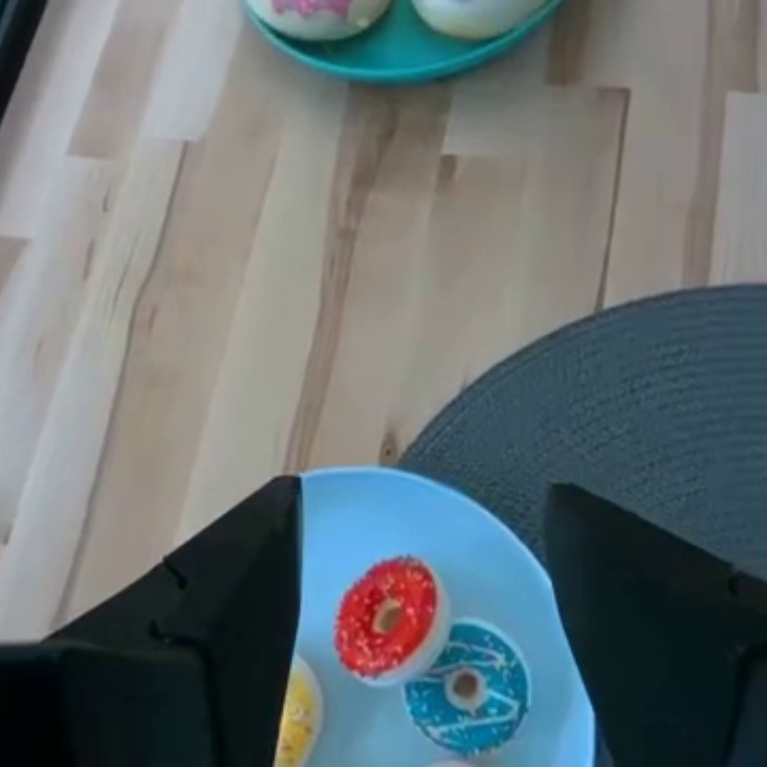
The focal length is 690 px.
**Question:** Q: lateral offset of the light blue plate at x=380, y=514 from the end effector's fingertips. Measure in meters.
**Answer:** 0.006 metres to the left

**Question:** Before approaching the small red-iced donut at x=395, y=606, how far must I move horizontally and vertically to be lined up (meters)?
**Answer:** 0.001 metres to the left; 0.112 metres down

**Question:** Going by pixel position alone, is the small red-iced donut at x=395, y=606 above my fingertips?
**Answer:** no

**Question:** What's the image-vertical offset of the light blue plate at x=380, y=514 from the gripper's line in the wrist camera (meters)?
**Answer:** 0.096 metres down

